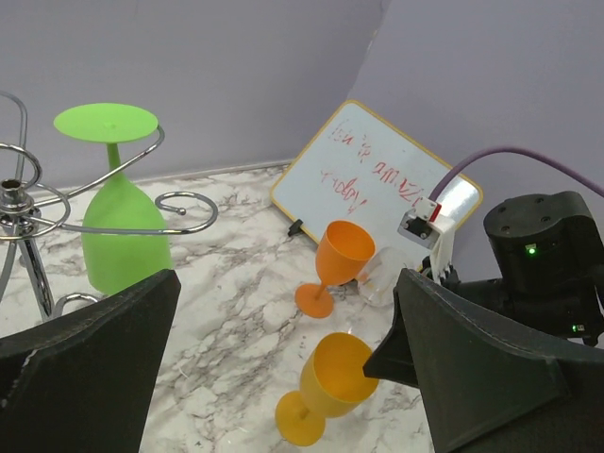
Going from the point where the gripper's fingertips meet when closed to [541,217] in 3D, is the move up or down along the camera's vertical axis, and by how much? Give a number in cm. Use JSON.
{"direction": "up", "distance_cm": 2.9}

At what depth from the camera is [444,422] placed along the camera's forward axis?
0.103 m

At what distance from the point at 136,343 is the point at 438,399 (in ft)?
0.301

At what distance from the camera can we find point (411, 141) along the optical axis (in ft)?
2.390

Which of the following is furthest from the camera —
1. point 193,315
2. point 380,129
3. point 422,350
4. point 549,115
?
point 380,129

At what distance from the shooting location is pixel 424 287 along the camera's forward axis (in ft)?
0.397

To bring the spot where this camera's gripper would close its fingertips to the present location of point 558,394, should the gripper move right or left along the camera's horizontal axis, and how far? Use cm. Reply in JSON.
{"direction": "right", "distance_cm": 4.6}

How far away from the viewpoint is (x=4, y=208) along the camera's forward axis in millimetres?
224

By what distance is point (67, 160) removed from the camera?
646 millimetres

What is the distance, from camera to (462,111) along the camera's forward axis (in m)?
0.748

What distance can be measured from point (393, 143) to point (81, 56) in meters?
0.551

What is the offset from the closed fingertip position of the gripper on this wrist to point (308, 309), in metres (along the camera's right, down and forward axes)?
(0.012, 0.119, 0.508)

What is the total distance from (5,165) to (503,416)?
0.753m

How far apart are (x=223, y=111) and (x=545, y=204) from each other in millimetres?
641

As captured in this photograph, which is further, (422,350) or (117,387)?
(422,350)

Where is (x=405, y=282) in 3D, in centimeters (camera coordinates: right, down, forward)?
(3.9, 2.0, 14.4)

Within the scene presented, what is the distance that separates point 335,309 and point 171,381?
30.6cm

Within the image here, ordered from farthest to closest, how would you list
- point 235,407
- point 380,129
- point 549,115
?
point 380,129
point 549,115
point 235,407

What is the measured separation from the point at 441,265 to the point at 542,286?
86 mm

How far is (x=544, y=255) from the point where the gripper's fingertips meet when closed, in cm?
21.7

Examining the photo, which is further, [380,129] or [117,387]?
[380,129]

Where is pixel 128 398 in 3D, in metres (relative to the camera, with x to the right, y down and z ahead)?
(-0.052, 0.049, 0.107)

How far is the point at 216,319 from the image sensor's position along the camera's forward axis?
58.6 centimetres

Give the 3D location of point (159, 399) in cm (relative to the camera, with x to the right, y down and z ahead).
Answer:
(-18.9, 22.0, 47.8)

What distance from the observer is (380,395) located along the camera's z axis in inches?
23.11

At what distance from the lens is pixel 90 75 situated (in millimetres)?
565

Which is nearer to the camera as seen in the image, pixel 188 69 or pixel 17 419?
pixel 17 419
